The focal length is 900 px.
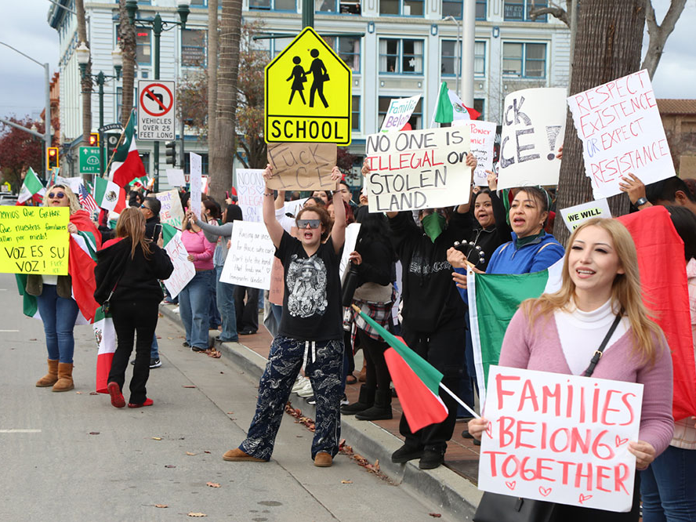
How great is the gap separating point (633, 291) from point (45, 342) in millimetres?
10870

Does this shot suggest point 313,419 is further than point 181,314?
No

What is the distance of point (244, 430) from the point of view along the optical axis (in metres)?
7.97

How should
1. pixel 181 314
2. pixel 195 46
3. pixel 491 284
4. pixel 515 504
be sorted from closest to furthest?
1. pixel 515 504
2. pixel 491 284
3. pixel 181 314
4. pixel 195 46

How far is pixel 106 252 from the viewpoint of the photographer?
879cm

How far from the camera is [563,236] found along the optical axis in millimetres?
7378

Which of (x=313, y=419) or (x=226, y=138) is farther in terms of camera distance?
(x=226, y=138)

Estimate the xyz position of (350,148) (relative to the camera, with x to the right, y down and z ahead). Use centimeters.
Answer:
(16, -651, 5234)

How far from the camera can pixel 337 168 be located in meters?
7.08

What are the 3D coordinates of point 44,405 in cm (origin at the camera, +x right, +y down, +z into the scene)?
(-290, 138, 865)

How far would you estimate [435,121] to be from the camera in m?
10.3

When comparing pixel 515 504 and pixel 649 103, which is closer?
pixel 515 504

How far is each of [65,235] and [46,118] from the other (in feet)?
130

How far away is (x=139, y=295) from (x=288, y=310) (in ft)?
8.52

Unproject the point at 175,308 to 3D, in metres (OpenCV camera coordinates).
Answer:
(-3.16, 0.87, 16.59)

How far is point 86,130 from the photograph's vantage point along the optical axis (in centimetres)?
4056

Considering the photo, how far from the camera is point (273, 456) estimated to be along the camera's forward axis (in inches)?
282

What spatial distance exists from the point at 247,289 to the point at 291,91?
5388 mm

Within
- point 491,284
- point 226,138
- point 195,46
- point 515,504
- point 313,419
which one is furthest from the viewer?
point 195,46

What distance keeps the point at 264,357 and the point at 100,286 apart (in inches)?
115

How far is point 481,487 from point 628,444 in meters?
0.57

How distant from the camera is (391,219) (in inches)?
265

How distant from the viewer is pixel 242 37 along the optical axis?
41.9 meters
